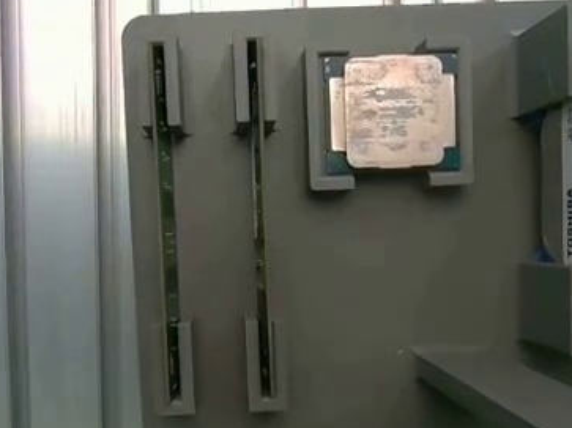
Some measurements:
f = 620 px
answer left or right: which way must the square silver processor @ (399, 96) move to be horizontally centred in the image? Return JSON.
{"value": "left"}
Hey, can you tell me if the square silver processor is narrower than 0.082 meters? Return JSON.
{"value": true}
